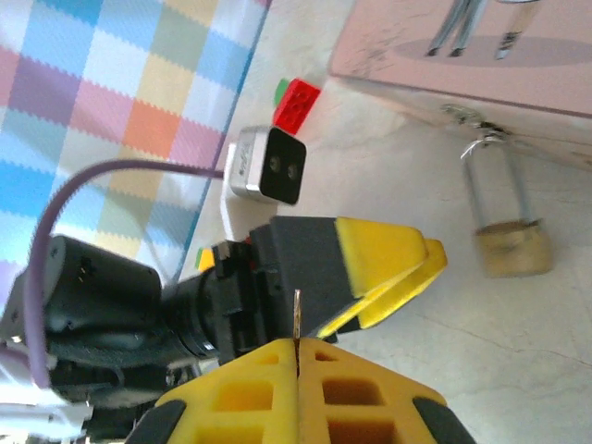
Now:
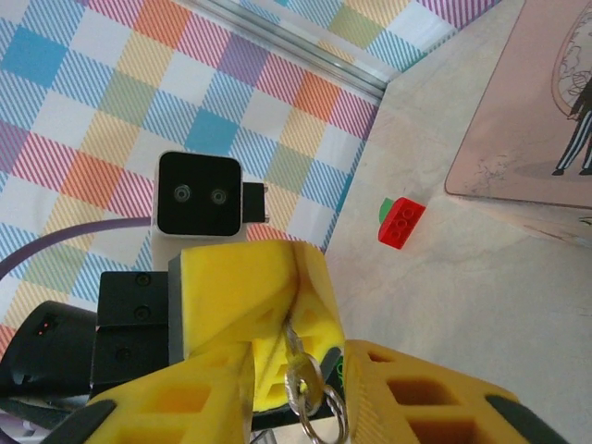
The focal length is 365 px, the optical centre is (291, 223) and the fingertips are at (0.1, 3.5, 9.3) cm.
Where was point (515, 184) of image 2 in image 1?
[393, 65]
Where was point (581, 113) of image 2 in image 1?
out of view
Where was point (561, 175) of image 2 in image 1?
[435, 56]
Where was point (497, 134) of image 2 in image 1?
[383, 4]
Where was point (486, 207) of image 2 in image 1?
[370, 92]
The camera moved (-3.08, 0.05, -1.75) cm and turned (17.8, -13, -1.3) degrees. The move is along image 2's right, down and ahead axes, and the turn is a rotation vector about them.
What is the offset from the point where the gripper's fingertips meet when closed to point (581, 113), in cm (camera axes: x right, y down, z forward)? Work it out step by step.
Same point in image 1: out of view, so can't triangulate
Depth: about 18.9 cm
Right of the camera: about 15.2 cm
Down from the camera: about -5.8 cm
Offset = (right, down, depth) - fingertips = (15.2, -5.8, 18.9) - (0.1, 3.5, 9.3) = (15.1, -9.3, 9.6) cm
Between the fingers? no
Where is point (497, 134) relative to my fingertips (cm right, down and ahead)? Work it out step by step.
Same point in image 1: (383, 4)
Lens distortion: small
Corrected for the turn = (383, 4) rotated by (-17.8, 13, 1.3) degrees = (464, 130)
Shift in x = 464 - 497 = -33 px
Pixels from centre = 464 - 291 = 173 px
Depth = (focal length * move right - pixels from centre * move ahead) / shift = (365 * (-3.08) - 173 * (-1.75)) / (-33) = (-1124.2 - (-302.75)) / (-33) = -821.45 / (-33) = 24.9 cm
Right of the camera = (x - centre x) * depth / focal length = (497 - 291) * 24.9 / 365 = 14.1 cm
Down from the camera = (y - centre y) * depth / focal length = (134 - 223) * 24.9 / 365 = -6.1 cm
Offset = (right, down, depth) - fingertips = (14.1, -6.1, 24.9) - (0.1, 3.5, 9.3) = (14.0, -9.6, 15.6) cm
Between the fingers? no
